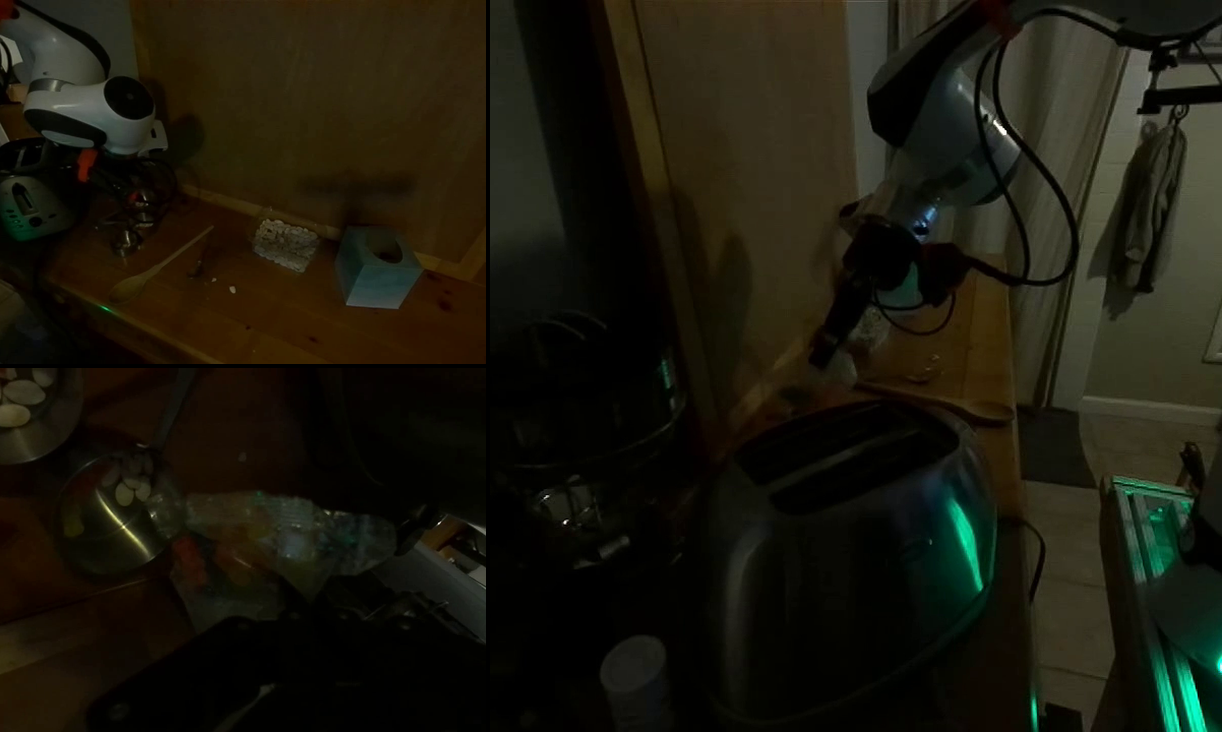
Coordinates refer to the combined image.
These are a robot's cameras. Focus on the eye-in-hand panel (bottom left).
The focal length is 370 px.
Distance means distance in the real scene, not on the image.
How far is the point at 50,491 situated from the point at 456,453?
0.832ft

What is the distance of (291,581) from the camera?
15.4 cm

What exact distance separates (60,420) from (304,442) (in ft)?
0.72

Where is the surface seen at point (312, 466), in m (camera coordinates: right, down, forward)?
(0.068, -0.083, 0.372)

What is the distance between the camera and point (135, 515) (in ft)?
0.85

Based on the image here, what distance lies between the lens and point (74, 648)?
28.4cm

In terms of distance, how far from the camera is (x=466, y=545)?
1.99 metres

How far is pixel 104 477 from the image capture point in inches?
9.25

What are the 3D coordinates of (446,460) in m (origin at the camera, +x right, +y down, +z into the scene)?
(0.141, -0.062, 0.263)

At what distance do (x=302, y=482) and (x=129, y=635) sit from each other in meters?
0.22

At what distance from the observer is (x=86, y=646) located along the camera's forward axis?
288mm

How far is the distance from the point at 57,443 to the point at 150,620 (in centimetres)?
18.3

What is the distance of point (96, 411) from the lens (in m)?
0.21

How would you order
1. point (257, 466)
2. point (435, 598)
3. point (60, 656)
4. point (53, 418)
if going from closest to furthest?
point (53, 418)
point (60, 656)
point (257, 466)
point (435, 598)

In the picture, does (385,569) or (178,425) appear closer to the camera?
(178,425)

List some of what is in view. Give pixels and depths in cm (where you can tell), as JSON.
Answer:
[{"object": "larger metal cup", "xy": [20, 452], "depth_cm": 17.5}, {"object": "clear crinkled plastic bag", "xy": [291, 537]}]

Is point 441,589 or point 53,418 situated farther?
point 441,589

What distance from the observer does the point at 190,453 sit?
272 millimetres
